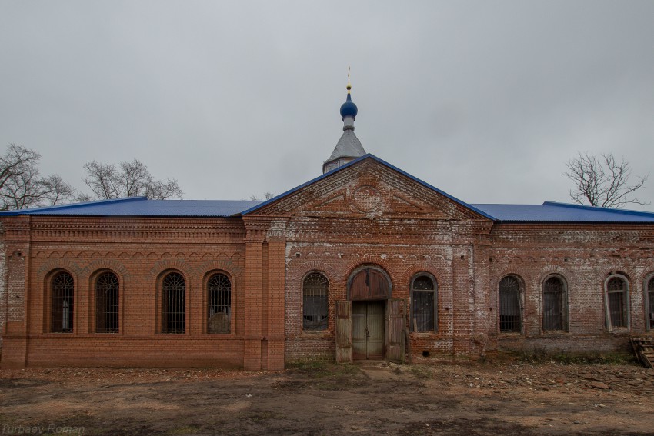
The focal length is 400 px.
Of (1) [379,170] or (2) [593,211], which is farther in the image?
(2) [593,211]

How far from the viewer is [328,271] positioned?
12.1 metres

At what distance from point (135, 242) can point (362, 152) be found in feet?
43.4

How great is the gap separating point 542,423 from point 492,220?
628 cm

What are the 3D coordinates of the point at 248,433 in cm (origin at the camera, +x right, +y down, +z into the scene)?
(-137, 379, 697)

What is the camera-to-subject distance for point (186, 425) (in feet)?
23.9

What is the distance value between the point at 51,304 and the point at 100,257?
6.98ft

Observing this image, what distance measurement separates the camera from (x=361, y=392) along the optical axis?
9.51m

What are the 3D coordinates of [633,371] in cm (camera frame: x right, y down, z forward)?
(882, 443, 1141)

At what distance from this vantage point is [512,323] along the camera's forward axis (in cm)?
1301

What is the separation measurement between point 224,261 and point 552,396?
9.43m

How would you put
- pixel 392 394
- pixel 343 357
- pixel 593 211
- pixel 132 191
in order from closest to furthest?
pixel 392 394 → pixel 343 357 → pixel 593 211 → pixel 132 191

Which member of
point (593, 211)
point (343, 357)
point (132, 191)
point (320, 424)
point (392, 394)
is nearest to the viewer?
point (320, 424)

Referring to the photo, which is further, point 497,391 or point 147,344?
point 147,344

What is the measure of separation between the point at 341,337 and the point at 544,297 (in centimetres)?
700

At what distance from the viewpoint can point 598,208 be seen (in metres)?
15.3

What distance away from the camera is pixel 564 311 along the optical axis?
13.1 meters

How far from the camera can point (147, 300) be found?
12.2 metres

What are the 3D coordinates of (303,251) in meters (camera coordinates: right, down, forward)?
(-0.72, 1.01, 12.10)

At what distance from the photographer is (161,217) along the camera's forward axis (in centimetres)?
1214

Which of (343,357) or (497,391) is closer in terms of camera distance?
(497,391)

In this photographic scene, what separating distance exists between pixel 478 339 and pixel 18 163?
30.2m

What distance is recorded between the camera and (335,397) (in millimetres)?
9086
